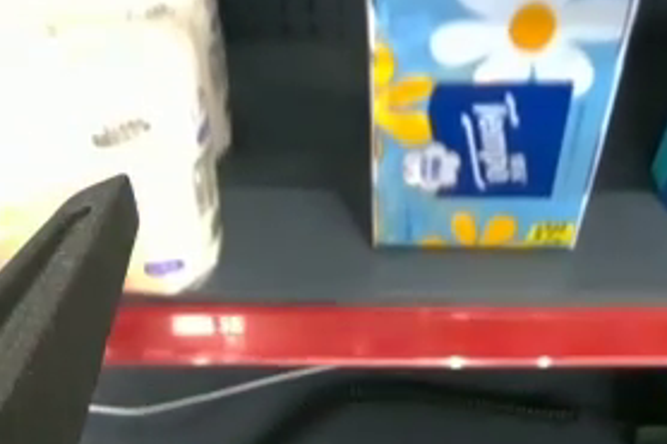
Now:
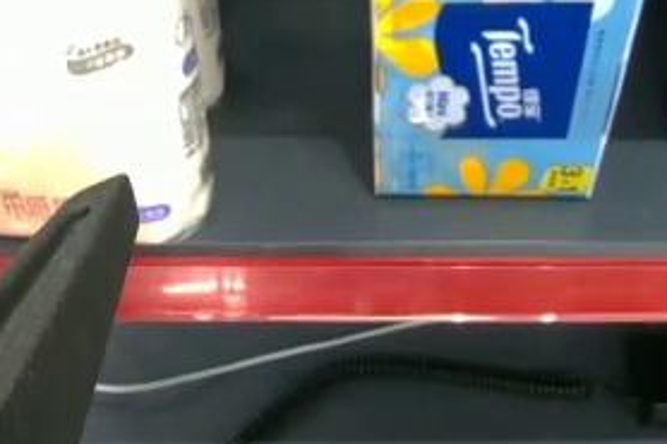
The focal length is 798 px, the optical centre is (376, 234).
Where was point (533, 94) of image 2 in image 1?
[520, 159]
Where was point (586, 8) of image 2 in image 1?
[567, 87]
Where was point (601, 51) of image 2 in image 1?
[581, 123]
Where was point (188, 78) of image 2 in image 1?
[202, 146]
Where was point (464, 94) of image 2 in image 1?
[455, 160]
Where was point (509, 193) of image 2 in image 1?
[498, 245]
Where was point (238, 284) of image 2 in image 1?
[242, 326]
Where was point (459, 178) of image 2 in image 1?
[451, 231]
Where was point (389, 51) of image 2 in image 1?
[387, 123]
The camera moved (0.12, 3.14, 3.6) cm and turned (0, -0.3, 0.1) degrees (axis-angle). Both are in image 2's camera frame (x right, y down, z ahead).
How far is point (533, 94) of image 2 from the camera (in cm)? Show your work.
Match in image 1: (520, 159)
Lens distortion: small
Corrected for the turn = (520, 159) rotated by (0, 0.3, -0.1) degrees = (524, 159)
Parallax in y = 159 - 94 = 65 px
Pixels from centre = 159 - 234 = -75 px
Depth = (focal length * move down - pixels from centre * move ahead) / parallax = (798 * 3.14 - (-75) * 3.6) / 65 = (2505.72 - (-270)) / 65 = 2775.72 / 65 = 42.7 cm
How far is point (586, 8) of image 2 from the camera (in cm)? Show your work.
Match in image 1: (567, 87)
Lens distortion: small
Corrected for the turn = (567, 87) rotated by (0, 0.3, -0.1) degrees = (571, 86)
Parallax in y = 86 - 8 = 78 px
Pixels from centre = 86 - 234 = -148 px
Depth = (focal length * move down - pixels from centre * move ahead) / parallax = (798 * 3.14 - (-148) * 3.6) / 78 = (2505.72 - (-532.8)) / 78 = 3038.52 / 78 = 39.0 cm
